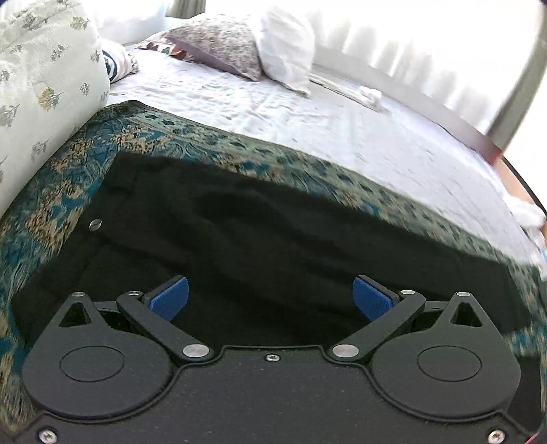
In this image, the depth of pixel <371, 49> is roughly 1162 millimeters.
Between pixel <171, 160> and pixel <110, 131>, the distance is 180 millimeters.
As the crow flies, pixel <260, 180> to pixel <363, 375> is 377 millimeters.
